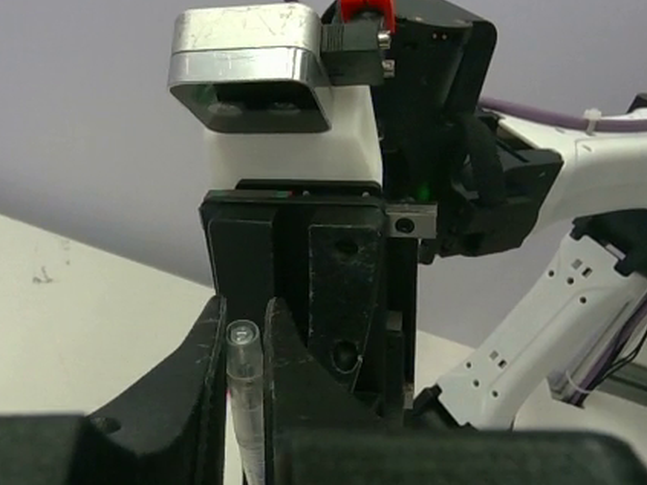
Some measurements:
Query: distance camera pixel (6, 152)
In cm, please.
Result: Approximately 81.5 centimeters
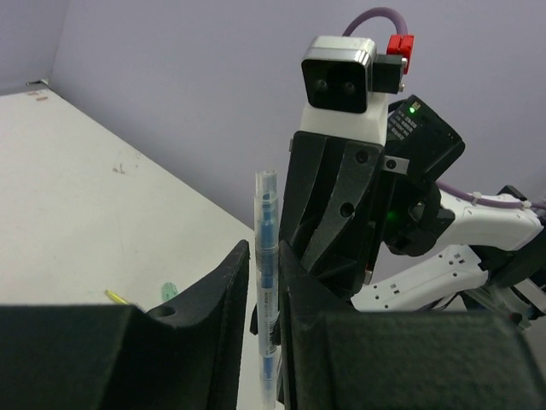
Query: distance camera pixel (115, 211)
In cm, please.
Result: Approximately 59.0 centimeters
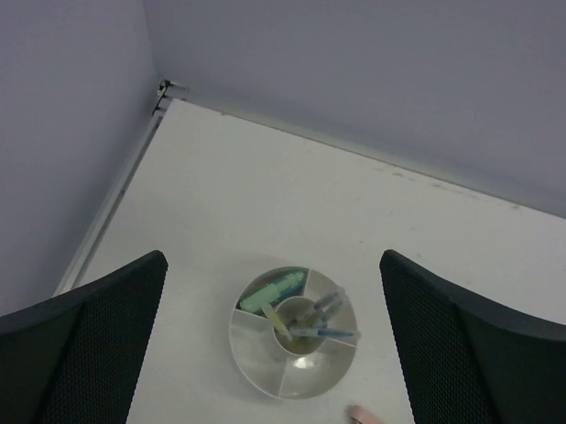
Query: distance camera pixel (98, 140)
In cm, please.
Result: Approximately 50.4 centimeters
